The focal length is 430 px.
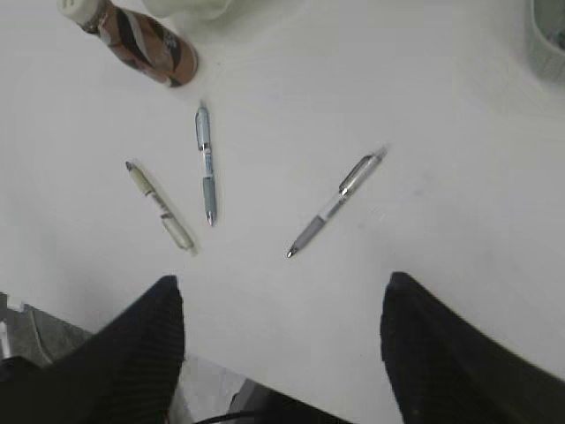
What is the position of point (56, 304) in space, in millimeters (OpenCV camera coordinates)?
(-292, 141, 562)

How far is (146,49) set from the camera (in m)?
0.437

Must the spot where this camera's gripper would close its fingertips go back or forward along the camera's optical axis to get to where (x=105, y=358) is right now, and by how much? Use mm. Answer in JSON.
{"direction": "back", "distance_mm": 43}

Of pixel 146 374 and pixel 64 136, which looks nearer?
pixel 146 374

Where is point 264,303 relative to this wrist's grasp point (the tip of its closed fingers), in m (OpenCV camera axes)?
(-0.020, 0.090, 0.339)

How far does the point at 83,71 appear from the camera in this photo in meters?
0.580

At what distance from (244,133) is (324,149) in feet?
0.313

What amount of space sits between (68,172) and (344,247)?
381mm

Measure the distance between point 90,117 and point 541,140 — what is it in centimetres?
51.6

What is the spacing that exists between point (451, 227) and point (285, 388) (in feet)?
0.756

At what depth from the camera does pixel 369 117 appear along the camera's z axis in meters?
0.439

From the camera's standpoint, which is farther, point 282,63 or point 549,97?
point 282,63

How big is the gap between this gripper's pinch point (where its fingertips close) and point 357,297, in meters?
0.322

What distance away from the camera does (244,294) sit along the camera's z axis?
0.469 metres

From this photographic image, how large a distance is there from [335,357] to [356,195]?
0.161 meters

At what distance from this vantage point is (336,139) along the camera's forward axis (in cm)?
44.8

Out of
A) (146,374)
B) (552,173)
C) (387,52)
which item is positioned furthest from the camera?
(387,52)

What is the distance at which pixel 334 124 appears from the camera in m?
0.451

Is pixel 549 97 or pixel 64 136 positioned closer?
pixel 549 97

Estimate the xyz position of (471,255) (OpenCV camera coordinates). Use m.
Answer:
(0.169, 0.055, 0.393)

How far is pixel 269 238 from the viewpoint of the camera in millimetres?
464

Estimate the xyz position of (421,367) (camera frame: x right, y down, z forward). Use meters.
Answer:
(0.029, 0.036, 0.092)

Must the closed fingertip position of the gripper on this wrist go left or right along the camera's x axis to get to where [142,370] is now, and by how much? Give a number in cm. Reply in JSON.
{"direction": "left", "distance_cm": 2.8}

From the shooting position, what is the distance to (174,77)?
1.612ft

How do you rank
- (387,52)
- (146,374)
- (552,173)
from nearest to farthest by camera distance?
1. (146,374)
2. (552,173)
3. (387,52)

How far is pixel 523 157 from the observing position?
38.7 centimetres

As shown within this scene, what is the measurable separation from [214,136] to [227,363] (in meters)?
0.252
